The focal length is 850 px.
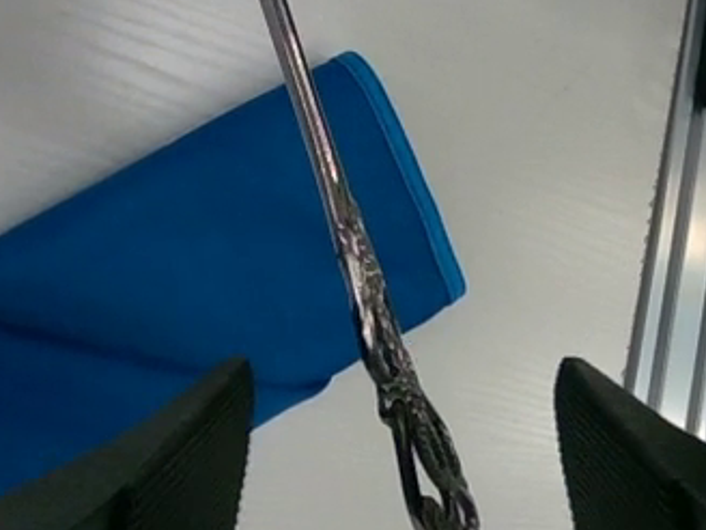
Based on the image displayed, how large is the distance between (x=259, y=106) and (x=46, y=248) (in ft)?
0.276

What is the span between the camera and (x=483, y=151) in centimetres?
35.8

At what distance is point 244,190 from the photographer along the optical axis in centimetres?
28.9

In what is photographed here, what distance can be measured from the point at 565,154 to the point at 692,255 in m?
0.096

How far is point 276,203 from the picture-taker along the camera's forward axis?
0.962 ft

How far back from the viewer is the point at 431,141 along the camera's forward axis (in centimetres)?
34.6

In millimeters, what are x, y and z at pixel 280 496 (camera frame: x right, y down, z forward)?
(-26, 85, 312)

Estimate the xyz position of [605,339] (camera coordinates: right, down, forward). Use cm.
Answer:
(11.9, 3.5, 38.8)

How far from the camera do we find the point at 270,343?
295 millimetres

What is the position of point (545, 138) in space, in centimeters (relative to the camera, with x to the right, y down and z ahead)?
(8.7, -5.6, 37.4)

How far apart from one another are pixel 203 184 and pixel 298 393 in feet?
0.260

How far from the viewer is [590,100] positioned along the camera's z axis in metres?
0.388

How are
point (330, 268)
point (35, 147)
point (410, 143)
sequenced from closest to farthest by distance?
point (35, 147) → point (330, 268) → point (410, 143)

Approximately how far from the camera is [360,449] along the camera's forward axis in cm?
32.7

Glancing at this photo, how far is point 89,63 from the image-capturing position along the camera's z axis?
11.20 inches

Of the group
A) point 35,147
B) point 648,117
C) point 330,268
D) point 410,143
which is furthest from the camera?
point 648,117

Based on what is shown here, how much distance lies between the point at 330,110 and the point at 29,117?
98mm

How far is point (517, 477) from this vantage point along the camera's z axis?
362 millimetres

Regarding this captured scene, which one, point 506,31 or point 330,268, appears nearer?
point 330,268

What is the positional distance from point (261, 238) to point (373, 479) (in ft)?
0.352

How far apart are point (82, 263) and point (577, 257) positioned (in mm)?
218

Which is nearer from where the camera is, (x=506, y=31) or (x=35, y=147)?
(x=35, y=147)

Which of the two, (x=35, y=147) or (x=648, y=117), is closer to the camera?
(x=35, y=147)
